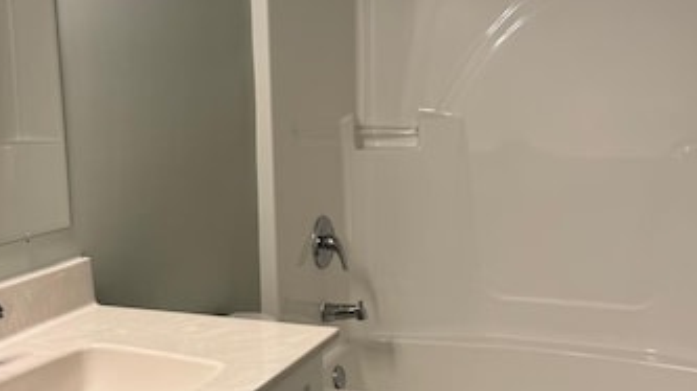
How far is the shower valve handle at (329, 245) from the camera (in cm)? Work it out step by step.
Opposite edges: (328, 216), (343, 268)
True size ≈ 17.2 cm
Size in pixels = √((343 - 328)² + (268 - 216)²) = 54 px
Focal length ≈ 950 px
Distance from the camera = focal length × true size / size in pixels = 950 × 17.2 / 54 = 302.6 cm
